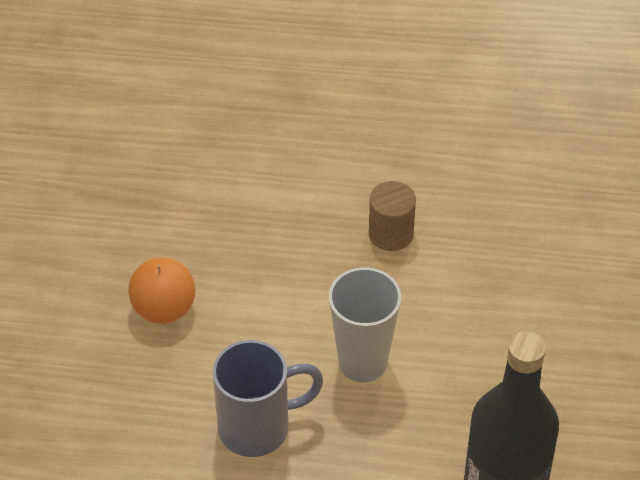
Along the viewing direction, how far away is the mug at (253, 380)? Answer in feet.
5.7
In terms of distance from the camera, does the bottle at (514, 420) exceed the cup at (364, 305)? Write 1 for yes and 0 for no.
0
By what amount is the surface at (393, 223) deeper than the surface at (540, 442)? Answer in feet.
1.1
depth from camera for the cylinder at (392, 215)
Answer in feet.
6.0
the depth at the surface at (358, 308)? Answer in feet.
5.7
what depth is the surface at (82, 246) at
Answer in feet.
6.1
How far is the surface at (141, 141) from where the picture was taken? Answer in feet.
6.4
